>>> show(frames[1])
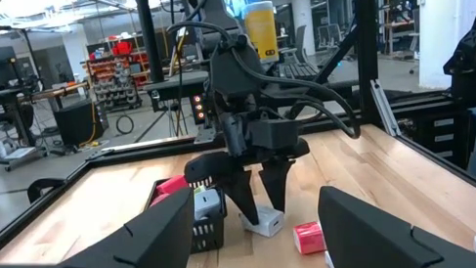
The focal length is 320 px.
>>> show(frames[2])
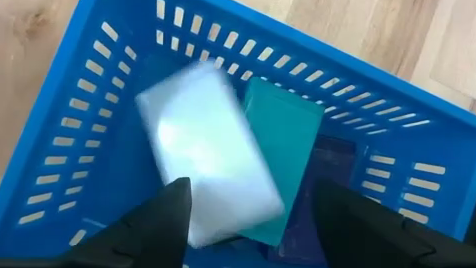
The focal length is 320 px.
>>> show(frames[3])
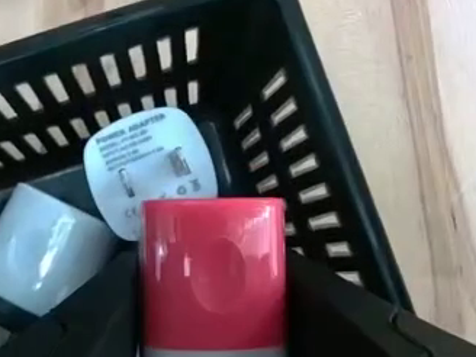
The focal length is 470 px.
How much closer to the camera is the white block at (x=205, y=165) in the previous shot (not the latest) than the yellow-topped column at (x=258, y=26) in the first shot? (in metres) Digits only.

1.026

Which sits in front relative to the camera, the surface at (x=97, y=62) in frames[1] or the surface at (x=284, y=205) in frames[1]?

surface at (x=284, y=205) in frames[1]

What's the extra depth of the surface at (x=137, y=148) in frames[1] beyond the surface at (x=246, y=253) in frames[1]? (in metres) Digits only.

0.470

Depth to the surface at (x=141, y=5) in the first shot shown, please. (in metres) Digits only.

1.046

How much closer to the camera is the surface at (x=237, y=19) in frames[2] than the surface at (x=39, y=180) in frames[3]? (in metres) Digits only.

0.033

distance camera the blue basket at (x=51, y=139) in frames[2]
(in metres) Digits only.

0.102

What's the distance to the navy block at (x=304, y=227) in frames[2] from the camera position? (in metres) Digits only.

0.152

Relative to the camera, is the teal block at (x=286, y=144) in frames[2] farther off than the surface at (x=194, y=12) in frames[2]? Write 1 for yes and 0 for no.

1

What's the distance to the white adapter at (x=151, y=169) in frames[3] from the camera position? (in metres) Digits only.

0.111

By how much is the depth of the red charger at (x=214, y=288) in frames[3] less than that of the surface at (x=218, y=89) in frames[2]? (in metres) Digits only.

0.037

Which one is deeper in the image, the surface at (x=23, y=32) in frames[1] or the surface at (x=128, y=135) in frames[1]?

surface at (x=23, y=32) in frames[1]

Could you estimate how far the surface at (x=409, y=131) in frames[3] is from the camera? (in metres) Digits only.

0.163

